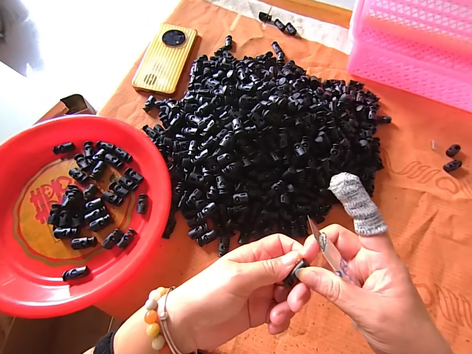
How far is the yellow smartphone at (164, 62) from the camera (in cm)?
41.7
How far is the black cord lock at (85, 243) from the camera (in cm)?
29.4
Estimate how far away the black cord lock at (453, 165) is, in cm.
37.0
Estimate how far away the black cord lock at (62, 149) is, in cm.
34.1
